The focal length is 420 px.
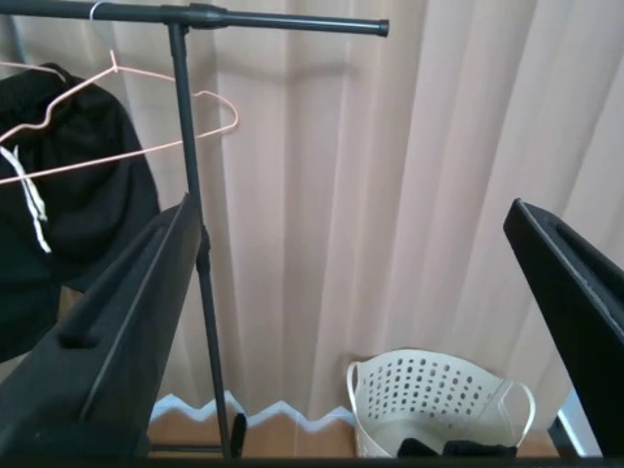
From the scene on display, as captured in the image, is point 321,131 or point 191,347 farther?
point 191,347

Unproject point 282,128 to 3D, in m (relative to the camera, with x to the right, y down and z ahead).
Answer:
(-0.060, -0.216, 0.859)

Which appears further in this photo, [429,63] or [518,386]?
[518,386]

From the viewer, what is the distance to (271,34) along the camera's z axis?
0.733 m

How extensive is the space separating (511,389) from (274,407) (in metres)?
0.734

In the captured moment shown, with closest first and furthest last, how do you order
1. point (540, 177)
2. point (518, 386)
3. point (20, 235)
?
point (20, 235) → point (540, 177) → point (518, 386)

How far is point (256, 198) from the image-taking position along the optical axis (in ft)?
3.122

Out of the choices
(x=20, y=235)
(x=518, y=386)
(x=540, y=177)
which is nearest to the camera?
(x=20, y=235)

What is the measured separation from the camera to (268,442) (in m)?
1.295

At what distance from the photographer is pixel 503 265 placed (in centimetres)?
100.5

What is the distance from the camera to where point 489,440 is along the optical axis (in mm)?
1097

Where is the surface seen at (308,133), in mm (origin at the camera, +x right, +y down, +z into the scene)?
(-6, -202, 845)

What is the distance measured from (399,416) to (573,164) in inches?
35.27

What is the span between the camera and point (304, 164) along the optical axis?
891mm

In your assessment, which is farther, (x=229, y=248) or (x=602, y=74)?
(x=229, y=248)

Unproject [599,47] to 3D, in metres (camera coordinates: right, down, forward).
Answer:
(0.481, -0.312, 0.679)

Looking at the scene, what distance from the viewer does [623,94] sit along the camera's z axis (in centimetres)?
71.9

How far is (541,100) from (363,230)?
445mm

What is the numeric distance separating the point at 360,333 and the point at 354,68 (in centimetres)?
71.3

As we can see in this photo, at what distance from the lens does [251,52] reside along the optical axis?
75.9 cm

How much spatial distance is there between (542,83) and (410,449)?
101.2cm

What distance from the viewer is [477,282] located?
104.0 cm

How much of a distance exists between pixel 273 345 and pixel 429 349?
1.496 feet
